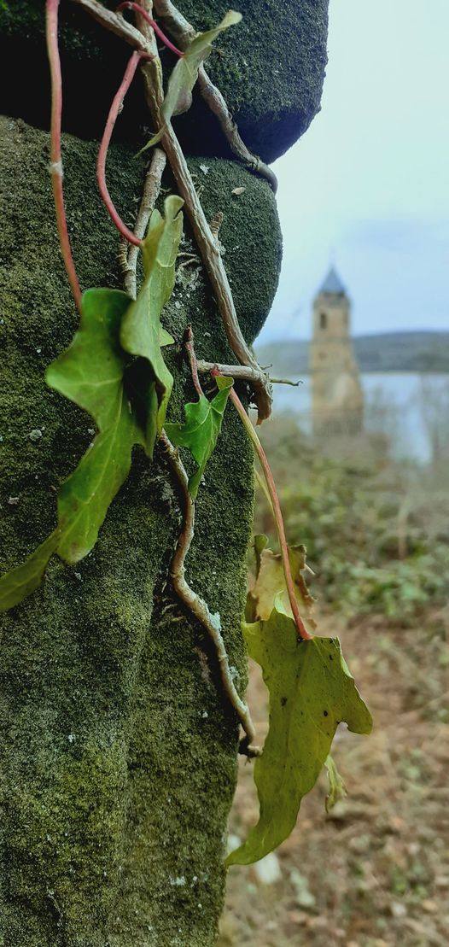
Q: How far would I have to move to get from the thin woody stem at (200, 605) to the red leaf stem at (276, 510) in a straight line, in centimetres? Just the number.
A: 3.2
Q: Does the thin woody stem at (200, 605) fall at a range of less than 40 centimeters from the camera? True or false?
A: True.
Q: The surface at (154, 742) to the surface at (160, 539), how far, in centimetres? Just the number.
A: 5.4
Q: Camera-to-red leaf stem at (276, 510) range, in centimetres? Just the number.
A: 24.5
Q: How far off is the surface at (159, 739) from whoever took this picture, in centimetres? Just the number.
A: 24.7
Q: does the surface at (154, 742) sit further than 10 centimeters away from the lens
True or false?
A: True.
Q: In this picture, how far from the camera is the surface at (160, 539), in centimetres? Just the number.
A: 24.0
